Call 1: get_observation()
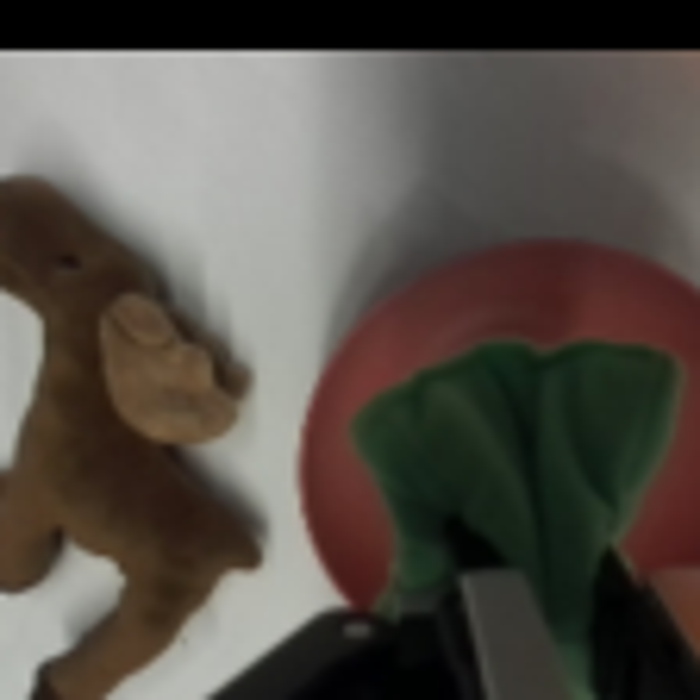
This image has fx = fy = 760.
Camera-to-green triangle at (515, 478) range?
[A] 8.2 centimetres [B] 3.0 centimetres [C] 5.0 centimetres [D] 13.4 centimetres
[D] 13.4 centimetres
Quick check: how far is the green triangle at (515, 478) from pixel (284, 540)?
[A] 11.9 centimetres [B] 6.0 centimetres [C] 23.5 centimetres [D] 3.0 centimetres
[C] 23.5 centimetres
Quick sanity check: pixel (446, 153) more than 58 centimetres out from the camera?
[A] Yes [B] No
[B] No
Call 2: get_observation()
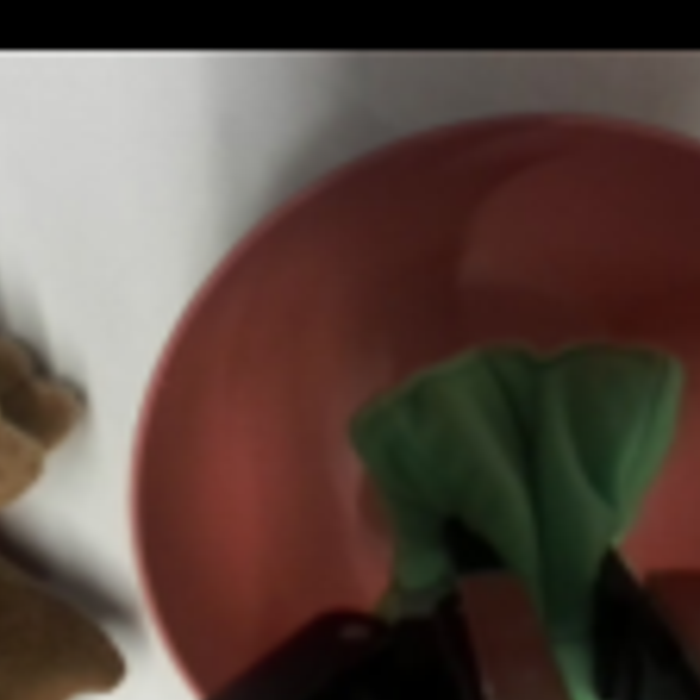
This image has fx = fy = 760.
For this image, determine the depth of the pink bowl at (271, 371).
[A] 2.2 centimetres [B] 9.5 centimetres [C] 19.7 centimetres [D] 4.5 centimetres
[C] 19.7 centimetres
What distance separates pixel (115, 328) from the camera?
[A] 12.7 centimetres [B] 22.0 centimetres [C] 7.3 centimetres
[B] 22.0 centimetres
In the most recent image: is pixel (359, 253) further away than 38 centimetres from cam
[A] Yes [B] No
[B] No
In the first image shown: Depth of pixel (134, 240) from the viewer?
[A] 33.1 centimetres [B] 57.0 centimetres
[A] 33.1 centimetres
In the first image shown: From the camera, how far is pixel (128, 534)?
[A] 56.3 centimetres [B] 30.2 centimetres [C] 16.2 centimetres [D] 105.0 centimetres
[B] 30.2 centimetres
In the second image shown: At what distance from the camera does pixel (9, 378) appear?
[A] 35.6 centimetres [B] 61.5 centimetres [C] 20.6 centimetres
[C] 20.6 centimetres
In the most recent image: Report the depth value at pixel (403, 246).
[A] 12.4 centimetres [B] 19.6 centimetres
[B] 19.6 centimetres
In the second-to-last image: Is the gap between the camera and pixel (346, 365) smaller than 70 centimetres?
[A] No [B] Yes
[B] Yes
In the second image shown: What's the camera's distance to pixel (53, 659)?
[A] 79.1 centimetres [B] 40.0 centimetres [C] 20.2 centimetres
[C] 20.2 centimetres
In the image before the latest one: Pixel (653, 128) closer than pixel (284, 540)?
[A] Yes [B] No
[A] Yes
